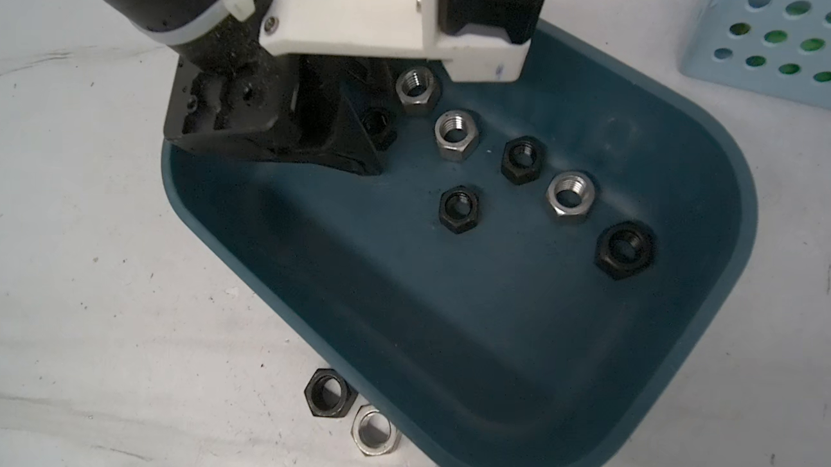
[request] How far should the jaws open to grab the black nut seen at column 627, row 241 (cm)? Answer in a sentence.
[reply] I'd estimate 3.0 cm.
